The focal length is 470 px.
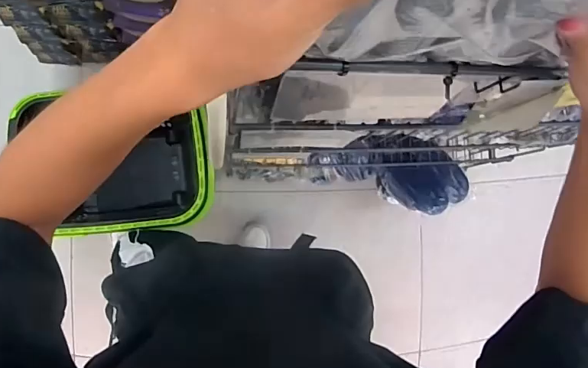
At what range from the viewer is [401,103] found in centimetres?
62.7

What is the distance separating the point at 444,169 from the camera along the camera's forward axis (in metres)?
1.34

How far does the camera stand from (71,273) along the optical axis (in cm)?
150.8

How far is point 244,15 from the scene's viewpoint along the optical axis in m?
0.18

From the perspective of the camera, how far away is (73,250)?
1.49 metres

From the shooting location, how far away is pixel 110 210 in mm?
1474

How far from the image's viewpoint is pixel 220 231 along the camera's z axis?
156.4cm

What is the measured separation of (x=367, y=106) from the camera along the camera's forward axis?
63.0cm

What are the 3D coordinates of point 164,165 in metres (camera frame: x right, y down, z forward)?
(-0.409, -0.053, 1.454)

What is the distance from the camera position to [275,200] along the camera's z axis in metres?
1.71

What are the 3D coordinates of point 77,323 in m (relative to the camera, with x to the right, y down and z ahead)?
(-0.751, 0.532, 1.508)

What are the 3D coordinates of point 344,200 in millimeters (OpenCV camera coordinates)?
(183, 60, 1700)
